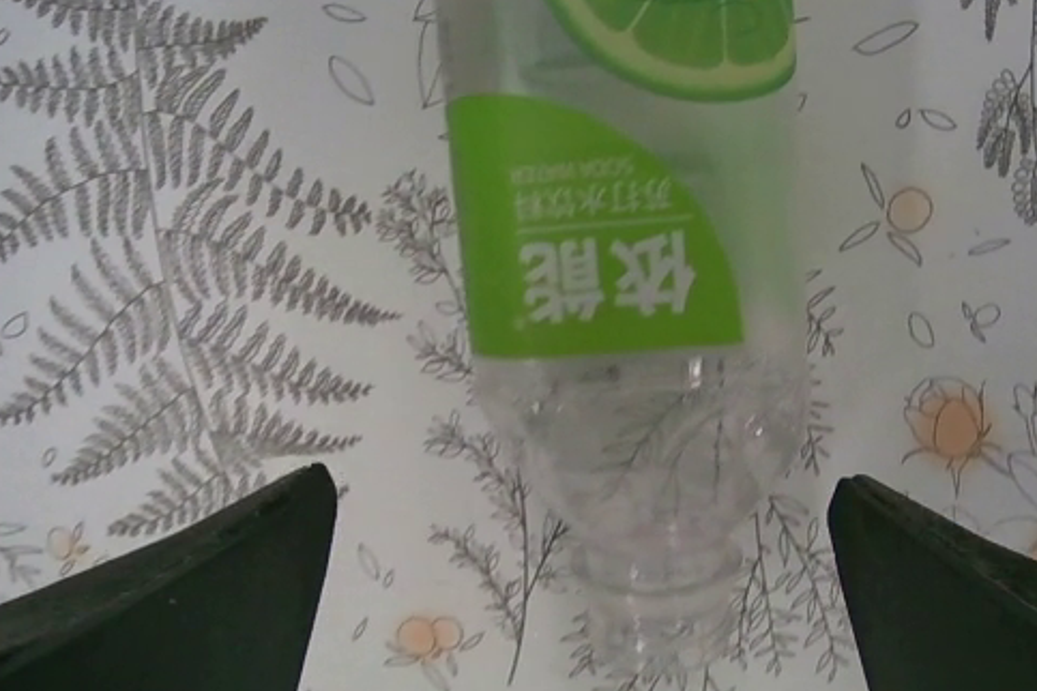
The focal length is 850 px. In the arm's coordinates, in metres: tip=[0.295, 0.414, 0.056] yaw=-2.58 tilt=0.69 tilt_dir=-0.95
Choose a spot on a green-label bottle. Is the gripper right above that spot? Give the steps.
Green-label bottle: pixel (608, 196)
Going straight down, the gripper lands at: (592, 435)
Error right in the picture ≈ 0.005 m
Error up in the picture ≈ 0.051 m
Picture right, in the arm's axes = (cos(yaw), sin(yaw)) = (cos(-2.58), sin(-2.58)) = (-0.846, -0.533)
Picture up, in the arm's axes = (-sin(yaw), cos(yaw)) = (0.533, -0.846)
Move = error right × picture right + error up × picture up = 0.005 × (-0.846, -0.533) + 0.051 × (0.533, -0.846) = (0.023, -0.046) m
Target = tip + move = (0.295, 0.414) + (0.023, -0.046) = (0.318, 0.368) m
Length of the move = √(0.023² + (-0.046)²) = 0.051 m
Lined up (within 0.02 m)? 0.051 ≥ 0.02, so no
